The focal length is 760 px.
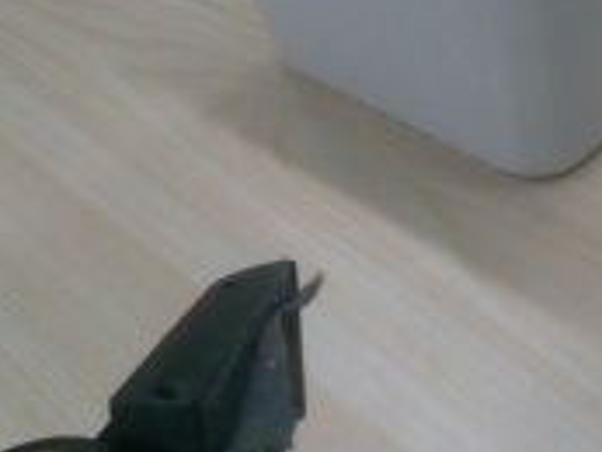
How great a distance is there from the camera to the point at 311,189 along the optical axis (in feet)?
0.859

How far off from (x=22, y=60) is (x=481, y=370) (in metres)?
0.263

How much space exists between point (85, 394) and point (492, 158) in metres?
0.140

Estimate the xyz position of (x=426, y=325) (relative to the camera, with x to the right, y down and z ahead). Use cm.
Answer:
(3.6, 2.8, 21.2)

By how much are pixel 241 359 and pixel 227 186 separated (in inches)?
7.84

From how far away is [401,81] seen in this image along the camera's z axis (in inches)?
9.64

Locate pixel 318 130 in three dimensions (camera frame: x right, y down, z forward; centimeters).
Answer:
(0.7, -3.5, 28.2)

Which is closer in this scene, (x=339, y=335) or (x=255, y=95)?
(x=339, y=335)

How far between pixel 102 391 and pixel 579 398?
0.445ft

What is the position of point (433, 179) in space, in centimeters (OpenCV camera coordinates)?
(4.4, -1.6, 24.9)

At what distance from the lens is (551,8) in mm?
186

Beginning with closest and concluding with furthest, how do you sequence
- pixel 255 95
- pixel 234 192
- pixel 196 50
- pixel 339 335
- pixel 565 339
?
pixel 565 339, pixel 339 335, pixel 234 192, pixel 255 95, pixel 196 50

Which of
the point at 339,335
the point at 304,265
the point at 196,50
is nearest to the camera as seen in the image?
the point at 339,335

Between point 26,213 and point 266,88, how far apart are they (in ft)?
0.321

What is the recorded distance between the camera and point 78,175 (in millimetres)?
302

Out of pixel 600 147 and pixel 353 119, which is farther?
pixel 353 119

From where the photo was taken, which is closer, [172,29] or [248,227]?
[248,227]

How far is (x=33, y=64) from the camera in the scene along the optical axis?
36.3 cm

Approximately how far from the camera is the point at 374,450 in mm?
193

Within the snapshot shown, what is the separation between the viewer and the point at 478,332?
0.205 m

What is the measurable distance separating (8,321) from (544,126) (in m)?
0.179

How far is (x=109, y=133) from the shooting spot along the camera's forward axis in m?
0.314

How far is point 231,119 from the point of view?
0.983 feet
